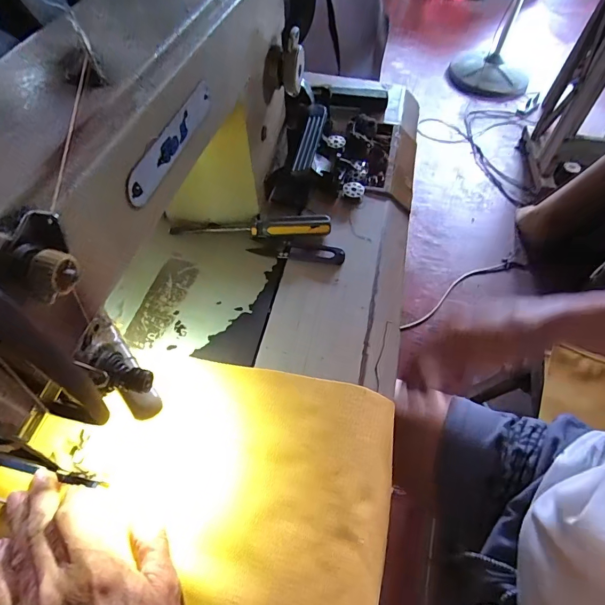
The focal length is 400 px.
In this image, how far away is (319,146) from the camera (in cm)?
49.3

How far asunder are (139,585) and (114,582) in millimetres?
14

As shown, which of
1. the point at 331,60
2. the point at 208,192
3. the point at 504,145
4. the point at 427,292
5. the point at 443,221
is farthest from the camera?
the point at 504,145

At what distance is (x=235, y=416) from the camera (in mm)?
317

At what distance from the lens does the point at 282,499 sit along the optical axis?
28.3cm

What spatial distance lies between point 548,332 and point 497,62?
2460 mm

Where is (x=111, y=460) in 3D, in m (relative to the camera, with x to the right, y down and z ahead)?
(-0.143, 0.118, 0.297)

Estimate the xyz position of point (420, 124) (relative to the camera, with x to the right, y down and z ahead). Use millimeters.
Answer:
(572, -866, 1934)

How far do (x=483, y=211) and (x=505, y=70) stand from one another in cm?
112.8

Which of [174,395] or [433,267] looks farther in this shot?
[433,267]

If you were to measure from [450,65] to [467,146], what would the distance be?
675 mm

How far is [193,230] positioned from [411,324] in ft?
3.152

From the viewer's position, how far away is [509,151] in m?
1.905

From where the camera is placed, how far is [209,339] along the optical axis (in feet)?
1.183

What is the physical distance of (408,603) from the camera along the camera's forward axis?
62.8 cm

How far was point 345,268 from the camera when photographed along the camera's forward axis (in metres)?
0.408

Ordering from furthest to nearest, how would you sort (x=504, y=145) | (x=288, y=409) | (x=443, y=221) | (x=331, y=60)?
(x=504, y=145) → (x=443, y=221) → (x=331, y=60) → (x=288, y=409)

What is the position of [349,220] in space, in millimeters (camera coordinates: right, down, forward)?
(53, -94, 452)

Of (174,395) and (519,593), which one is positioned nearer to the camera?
(174,395)

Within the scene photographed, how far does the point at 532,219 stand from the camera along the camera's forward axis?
145.7 cm

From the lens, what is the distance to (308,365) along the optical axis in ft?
1.153

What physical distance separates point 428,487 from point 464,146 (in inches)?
70.88

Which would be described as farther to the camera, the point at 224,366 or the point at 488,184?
the point at 488,184
